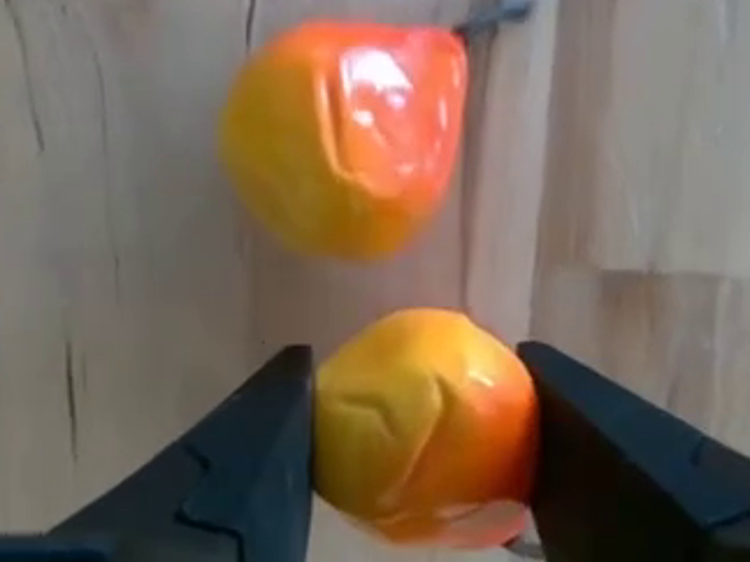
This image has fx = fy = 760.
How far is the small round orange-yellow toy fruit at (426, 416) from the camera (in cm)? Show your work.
Real size ≈ 2.9 cm
Edge pixels: (426, 307), (426, 544)
Apparent size = 544 − 307 = 237 px
Depth = focal length × real size ÷ apparent size = 760 × 2.9 ÷ 237 = 9.3 cm
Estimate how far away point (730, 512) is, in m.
0.061
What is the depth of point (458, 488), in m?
0.089
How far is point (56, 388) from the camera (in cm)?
11.8
